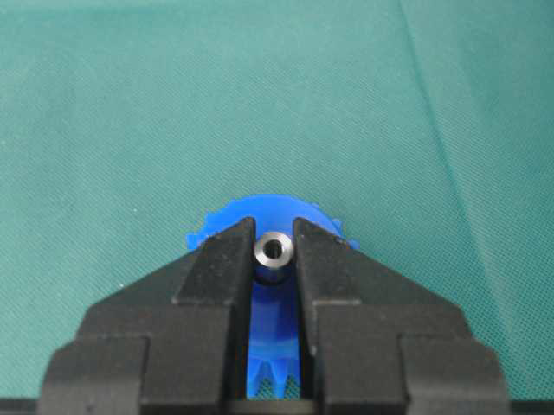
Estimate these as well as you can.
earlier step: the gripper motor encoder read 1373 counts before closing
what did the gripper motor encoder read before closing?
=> it read 1373 counts.
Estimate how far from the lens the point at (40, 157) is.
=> 23.6 cm
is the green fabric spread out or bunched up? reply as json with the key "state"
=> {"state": "spread out"}
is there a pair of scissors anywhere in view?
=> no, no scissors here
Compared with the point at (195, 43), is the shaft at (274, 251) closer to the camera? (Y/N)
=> Y
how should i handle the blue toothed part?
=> hold it gently and avoid pressing hard on its teeth.
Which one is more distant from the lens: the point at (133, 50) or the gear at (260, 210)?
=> the point at (133, 50)
